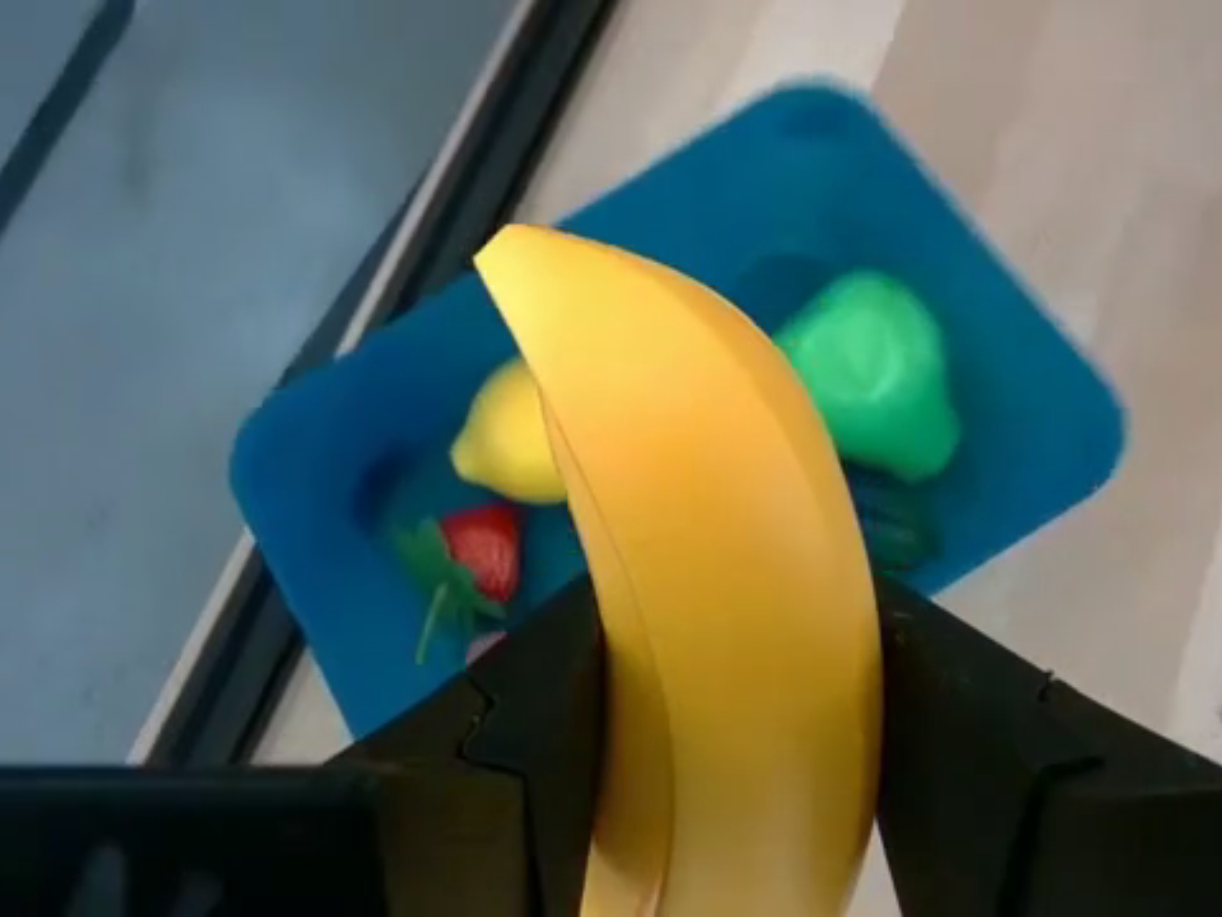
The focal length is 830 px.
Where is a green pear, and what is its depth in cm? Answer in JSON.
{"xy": [861, 342], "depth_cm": 20.9}
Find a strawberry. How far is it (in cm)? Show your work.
Position in the image: (459, 551)
Edge pixels: (453, 514), (473, 627)
Size in the image = sqrt((473 - 453)^2 + (627 - 514)^2) = 115 px
Real size: about 3.2 cm
Depth = focal length * real size / size in the image = 830 * 3.2 / 115 = 23.1 cm
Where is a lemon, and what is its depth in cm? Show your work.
Position in the image: (500, 449)
Edge pixels: (484, 385), (514, 501)
Size in the image = sqrt((514 - 484)^2 + (501 - 385)^2) = 120 px
Real size: about 3.3 cm
Depth = focal length * real size / size in the image = 830 * 3.3 / 120 = 22.8 cm
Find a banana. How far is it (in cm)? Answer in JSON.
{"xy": [686, 429], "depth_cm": 8.1}
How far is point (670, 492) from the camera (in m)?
0.080
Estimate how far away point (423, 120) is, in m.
1.282
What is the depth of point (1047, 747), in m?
0.062
